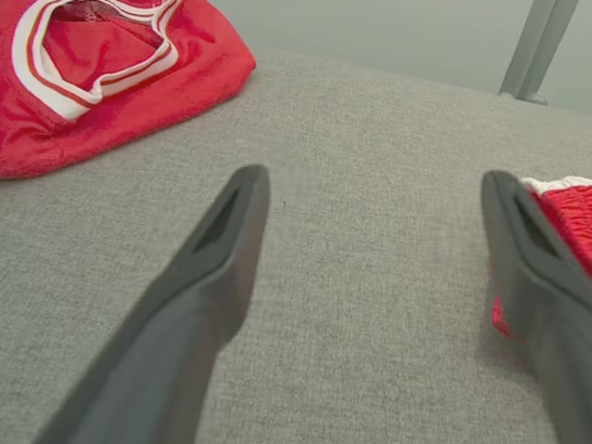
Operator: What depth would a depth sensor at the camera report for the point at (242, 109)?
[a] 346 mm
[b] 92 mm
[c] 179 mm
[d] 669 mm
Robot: [a] 346 mm
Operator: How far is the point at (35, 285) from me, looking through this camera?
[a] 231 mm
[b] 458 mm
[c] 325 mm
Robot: [a] 231 mm
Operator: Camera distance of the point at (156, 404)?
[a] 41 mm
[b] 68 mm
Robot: [b] 68 mm
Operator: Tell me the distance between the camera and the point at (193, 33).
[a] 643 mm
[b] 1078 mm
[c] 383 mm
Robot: [c] 383 mm
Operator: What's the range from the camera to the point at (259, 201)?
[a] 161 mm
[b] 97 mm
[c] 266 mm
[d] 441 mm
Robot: [b] 97 mm
